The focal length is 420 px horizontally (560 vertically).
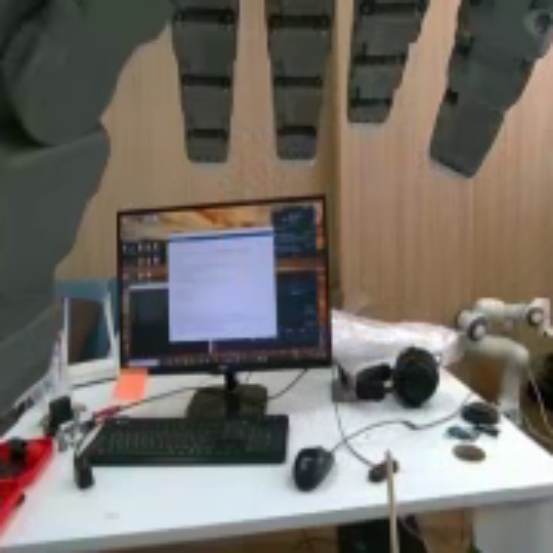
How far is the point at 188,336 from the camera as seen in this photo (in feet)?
3.439

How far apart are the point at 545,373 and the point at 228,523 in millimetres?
2866

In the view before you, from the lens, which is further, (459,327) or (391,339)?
(459,327)

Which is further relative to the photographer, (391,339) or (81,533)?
(391,339)

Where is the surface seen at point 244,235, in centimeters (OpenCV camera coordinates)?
(-8.0, -7.7, 104.6)

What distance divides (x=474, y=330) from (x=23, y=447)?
2.291m

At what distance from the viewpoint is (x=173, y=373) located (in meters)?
1.049

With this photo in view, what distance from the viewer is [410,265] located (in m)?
2.559

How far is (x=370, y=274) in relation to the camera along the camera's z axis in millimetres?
2531

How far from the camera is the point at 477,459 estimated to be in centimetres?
80.9

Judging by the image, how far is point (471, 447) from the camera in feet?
2.767

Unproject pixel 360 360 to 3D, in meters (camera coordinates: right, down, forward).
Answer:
(0.223, 0.168, 1.116)

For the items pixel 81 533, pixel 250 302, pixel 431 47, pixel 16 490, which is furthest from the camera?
pixel 431 47

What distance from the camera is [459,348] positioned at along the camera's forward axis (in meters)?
1.192

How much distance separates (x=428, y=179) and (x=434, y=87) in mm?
418

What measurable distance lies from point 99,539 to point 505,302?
8.931 ft

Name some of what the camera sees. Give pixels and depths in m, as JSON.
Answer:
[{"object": "monitor", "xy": [225, 290], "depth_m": 1.045}, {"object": "desk", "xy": [204, 502], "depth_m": 0.737}]

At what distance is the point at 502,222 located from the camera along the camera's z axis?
2698mm
